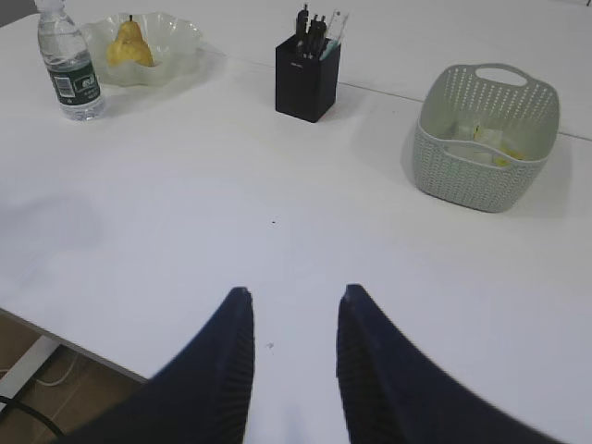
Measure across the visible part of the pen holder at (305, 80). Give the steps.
Real span ≈ 9.5 cm
Opposite edges: (275, 75), (336, 82)
Span in pixels = sqrt((336 - 275)^2 + (82 - 75)^2) = 61 px
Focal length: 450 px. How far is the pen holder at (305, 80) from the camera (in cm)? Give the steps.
Depth = focal length * real span / span in pixels = 450 * 9.5 / 61 = 70.1 cm
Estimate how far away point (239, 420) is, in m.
0.10
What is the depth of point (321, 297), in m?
0.46
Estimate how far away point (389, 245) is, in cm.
51.4
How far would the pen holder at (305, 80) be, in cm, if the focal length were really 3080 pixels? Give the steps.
Depth = focal length * real span / span in pixels = 3080 * 9.5 / 61 = 479.7 cm
